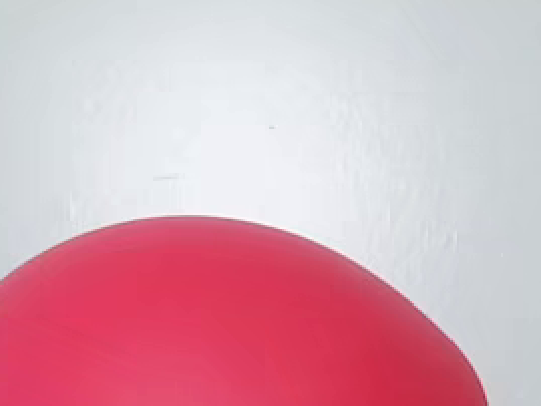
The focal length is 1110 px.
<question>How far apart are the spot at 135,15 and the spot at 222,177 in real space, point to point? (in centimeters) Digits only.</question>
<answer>4.5</answer>
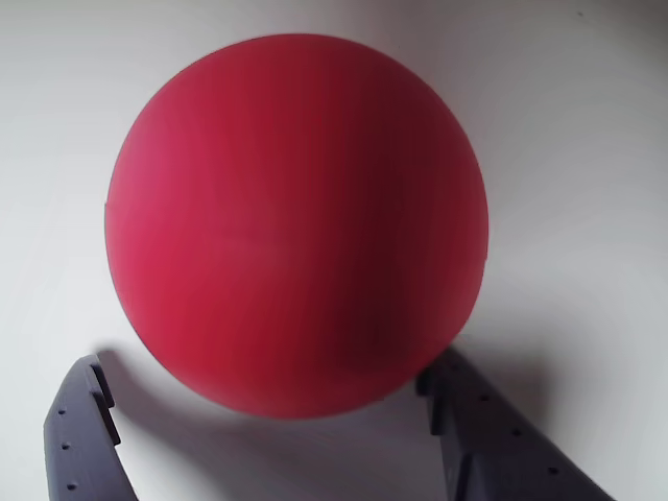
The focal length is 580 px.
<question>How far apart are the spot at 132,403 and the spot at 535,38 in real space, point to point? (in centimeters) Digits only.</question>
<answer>13.7</answer>
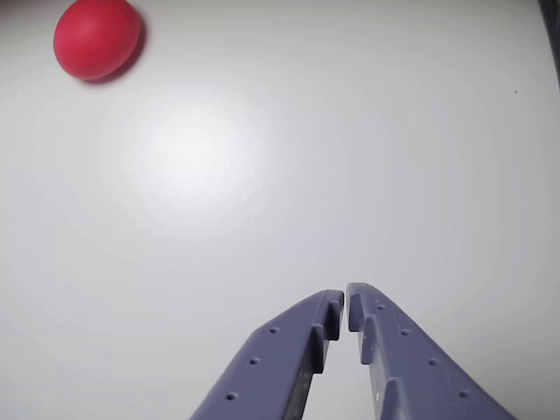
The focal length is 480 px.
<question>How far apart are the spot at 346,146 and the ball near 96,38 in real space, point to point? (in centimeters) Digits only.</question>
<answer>18.3</answer>
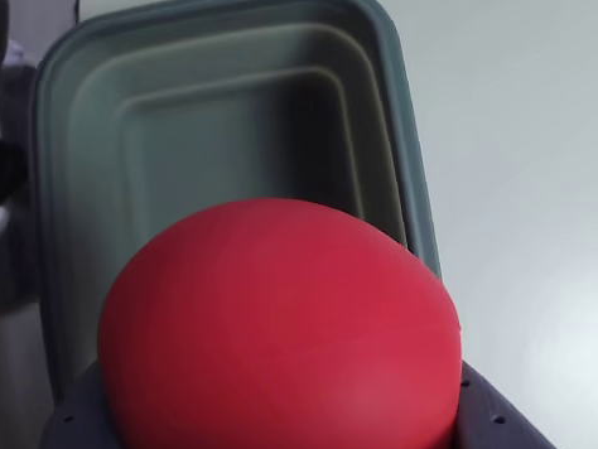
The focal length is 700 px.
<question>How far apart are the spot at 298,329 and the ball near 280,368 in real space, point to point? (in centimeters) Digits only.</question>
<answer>0.6</answer>
